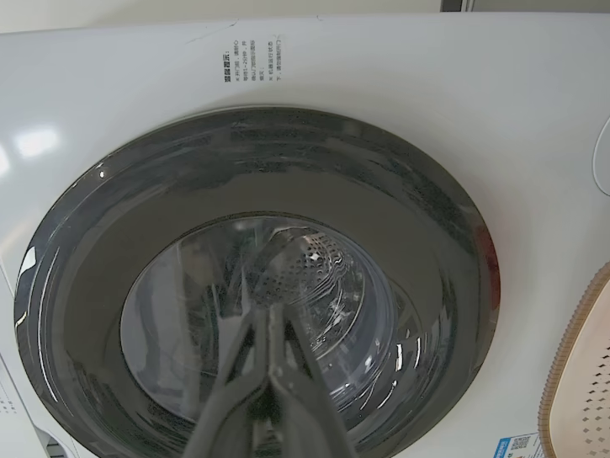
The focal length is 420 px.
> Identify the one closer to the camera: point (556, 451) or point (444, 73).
Point (444, 73).
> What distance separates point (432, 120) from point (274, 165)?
0.145 m.
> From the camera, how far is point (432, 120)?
0.369 m.
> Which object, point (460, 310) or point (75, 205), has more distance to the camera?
Point (460, 310).
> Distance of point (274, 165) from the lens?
0.325 m.
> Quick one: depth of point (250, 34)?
0.315 m.
